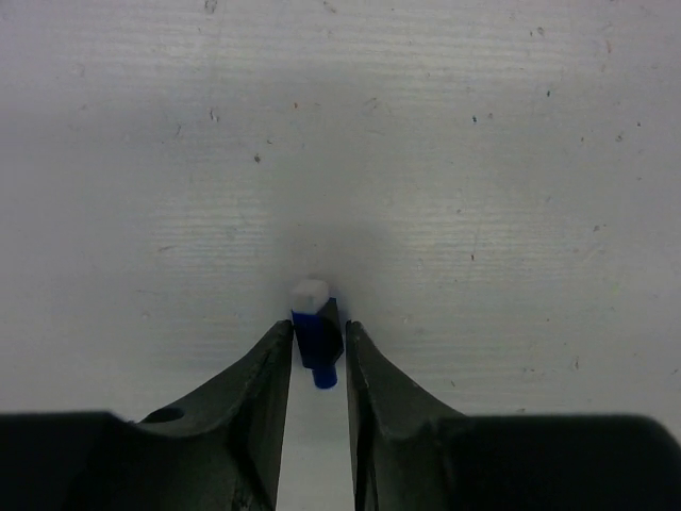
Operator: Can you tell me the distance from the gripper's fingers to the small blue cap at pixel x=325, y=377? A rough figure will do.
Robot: 2 cm
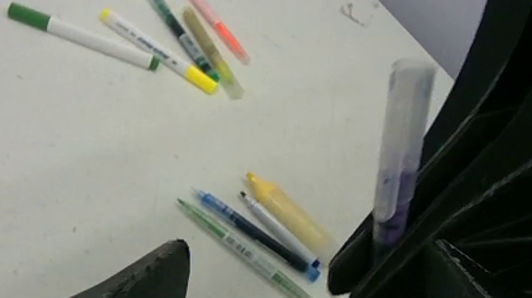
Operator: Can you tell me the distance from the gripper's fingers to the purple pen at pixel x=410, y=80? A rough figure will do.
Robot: 6 cm
